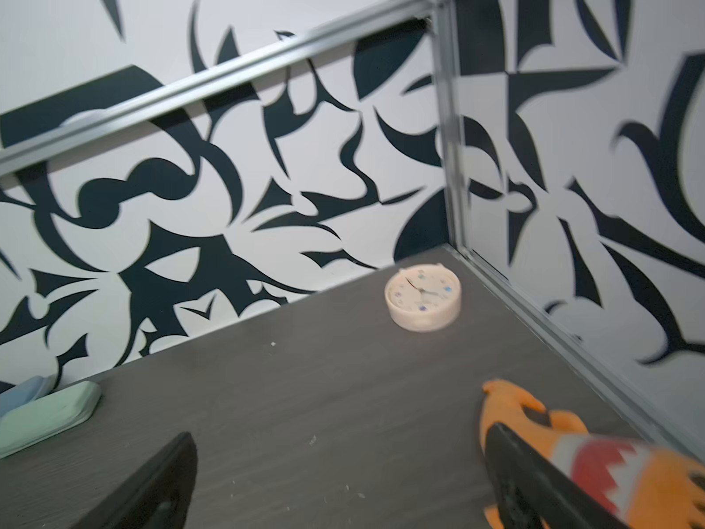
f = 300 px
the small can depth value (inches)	not in the image
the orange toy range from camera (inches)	7.8
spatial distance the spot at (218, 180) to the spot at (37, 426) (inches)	20.6
